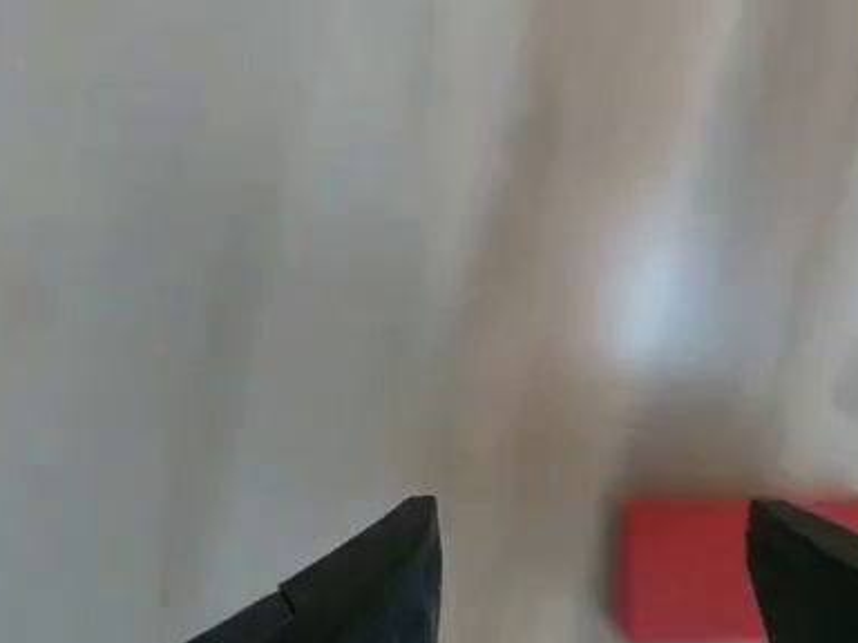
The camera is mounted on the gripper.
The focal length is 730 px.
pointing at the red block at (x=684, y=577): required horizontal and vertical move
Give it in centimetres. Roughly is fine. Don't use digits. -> Two centimetres right / four centimetres down.
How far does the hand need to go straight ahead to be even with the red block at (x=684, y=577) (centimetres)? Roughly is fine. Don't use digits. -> Five centimetres.
